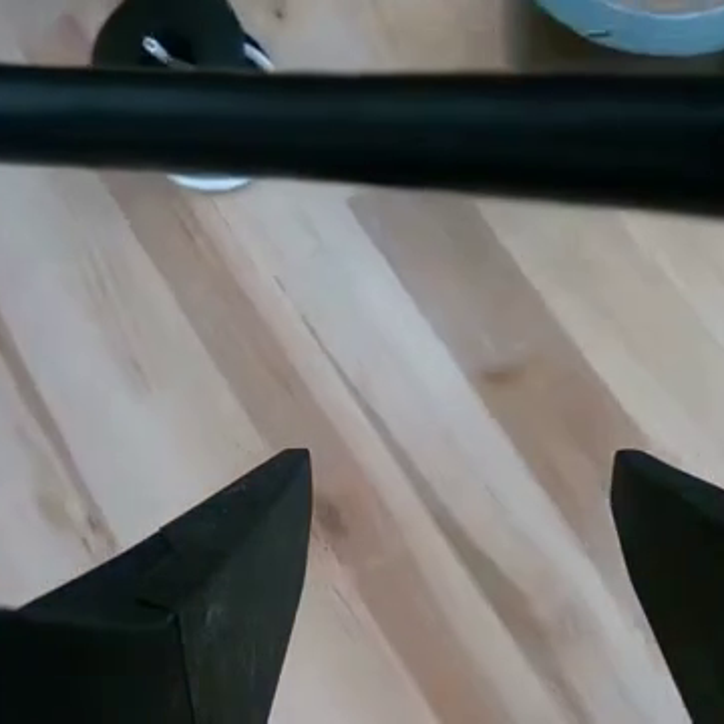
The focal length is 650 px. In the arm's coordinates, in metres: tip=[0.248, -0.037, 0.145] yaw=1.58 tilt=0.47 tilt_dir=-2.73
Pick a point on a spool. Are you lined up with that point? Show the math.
Spool: pixel (182, 43)
Going straight down, the gripper lands at: (505, 437)
Error right in the picture ≈ -0.125 m
Error up in the picture ≈ 0.155 m
Picture right, in the arm's axes = (cos(yaw), sin(yaw)) = (cos(1.58), sin(1.58)) = (-0.009, 1.000)
Picture up, in the arm's axes = (-sin(yaw), cos(yaw)) = (-1.000, -0.009)
Move = error right × picture right + error up × picture up = -0.125 × (-0.009, 1.000) + 0.155 × (-1.000, -0.009) = (-0.154, -0.126) m
Goal = tip + move = (0.248, -0.037) + (-0.154, -0.126) = (0.094, -0.163) m
Distance to move = √((-0.154)² + (-0.126)²) = 0.199 m
Lined up (within 0.02 m)? 0.199 ≥ 0.02, so no
